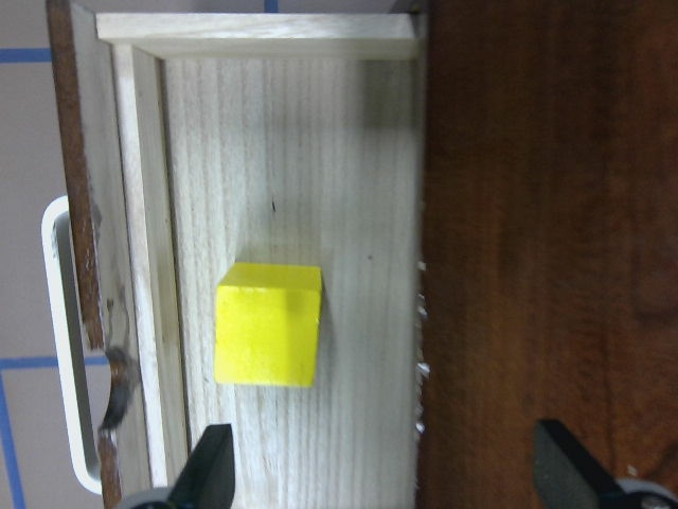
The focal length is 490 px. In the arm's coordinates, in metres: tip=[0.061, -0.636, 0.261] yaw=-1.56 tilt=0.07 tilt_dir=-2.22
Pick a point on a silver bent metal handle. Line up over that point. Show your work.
Silver bent metal handle: pixel (61, 285)
Where the gripper would land: (351, 319)
Error right in the picture ≈ -0.147 m
Error up in the picture ≈ 0.032 m
Picture right, in the arm's axes = (cos(yaw), sin(yaw)) = (cos(-1.56), sin(-1.56)) = (0.011, -1.000)
Picture up, in the arm's axes = (-sin(yaw), cos(yaw)) = (1.000, 0.011)
Move = error right × picture right + error up × picture up = -0.147 × (0.011, -1.000) + 0.032 × (1.000, 0.011) = (0.030, 0.147) m
New position = tip + move = (0.061, -0.636) + (0.030, 0.147) = (0.091, -0.489) m
Length of the move = √(0.030² + 0.147²) = 0.150 m
Already lined up (within 0.02 m)? 0.150 ≥ 0.02, so no
